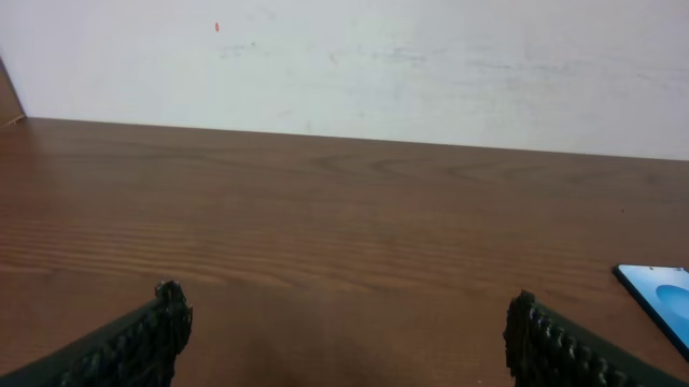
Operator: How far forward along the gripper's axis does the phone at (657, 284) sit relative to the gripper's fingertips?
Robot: 19.9 cm
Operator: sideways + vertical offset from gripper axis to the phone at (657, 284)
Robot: 30.8 cm right, 16.0 cm down
